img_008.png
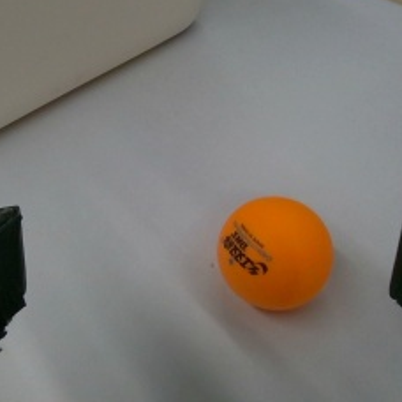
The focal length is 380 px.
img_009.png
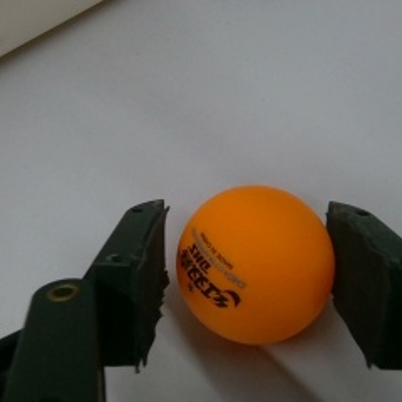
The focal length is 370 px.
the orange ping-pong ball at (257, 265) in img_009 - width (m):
0.033
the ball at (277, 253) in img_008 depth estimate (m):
0.121
